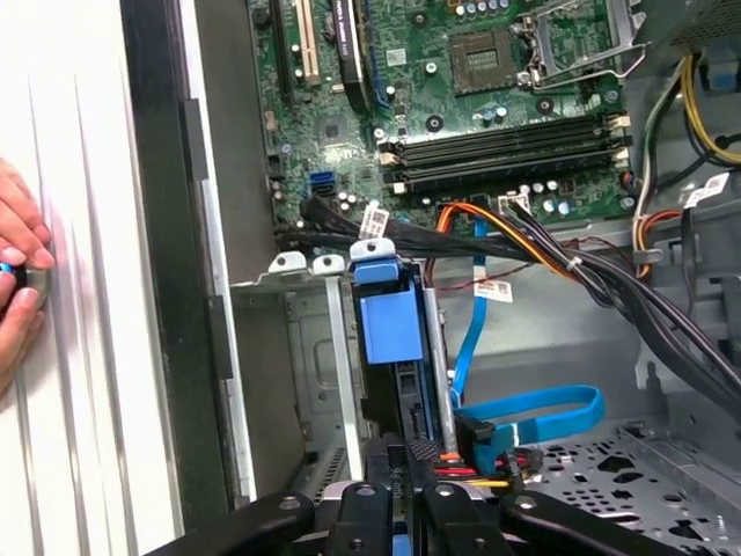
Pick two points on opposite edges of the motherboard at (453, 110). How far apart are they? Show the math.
Physical size: about 24.5 cm
Edges: (263, 114), (623, 108)
Size in pixels = sqrt((623 - 263)^2 + (114 - 108)^2) = 360 px
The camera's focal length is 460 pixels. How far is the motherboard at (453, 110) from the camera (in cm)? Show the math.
Distance = focal length * physical size / size in pixels = 460 * 24.5 / 360 = 31.3 cm
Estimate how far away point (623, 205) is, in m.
0.30
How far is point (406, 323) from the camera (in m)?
0.18
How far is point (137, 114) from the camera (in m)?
0.17
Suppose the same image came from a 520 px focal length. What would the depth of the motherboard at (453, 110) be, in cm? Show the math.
Distance = focal length * physical size / size in pixels = 520 * 24.5 / 360 = 35.4 cm
